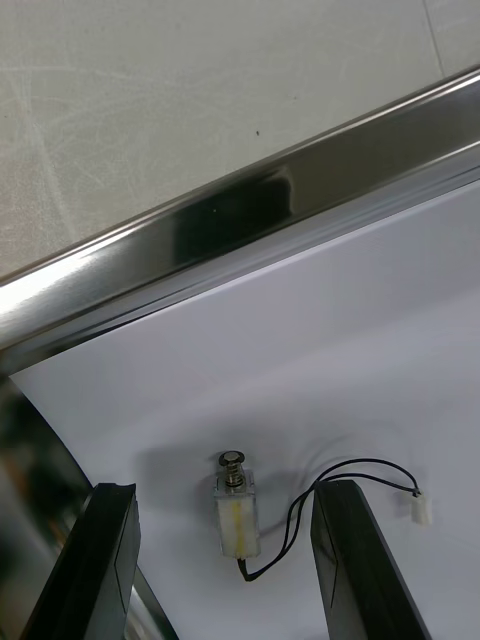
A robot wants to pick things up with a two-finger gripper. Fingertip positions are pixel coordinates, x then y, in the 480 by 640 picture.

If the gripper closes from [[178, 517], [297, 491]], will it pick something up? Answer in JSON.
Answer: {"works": true}

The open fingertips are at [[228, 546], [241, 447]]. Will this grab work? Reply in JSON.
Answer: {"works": false, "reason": "finger_hits_object"}

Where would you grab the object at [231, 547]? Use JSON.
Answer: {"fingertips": [[181, 524], [299, 507]]}

